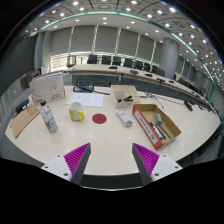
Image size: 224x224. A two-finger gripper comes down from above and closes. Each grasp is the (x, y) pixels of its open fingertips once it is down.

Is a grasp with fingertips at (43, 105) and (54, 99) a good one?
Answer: No

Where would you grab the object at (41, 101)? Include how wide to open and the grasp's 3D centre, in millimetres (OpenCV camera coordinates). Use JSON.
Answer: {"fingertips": [[38, 110], [49, 103]], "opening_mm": 66, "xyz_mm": [-320, -21, 313]}

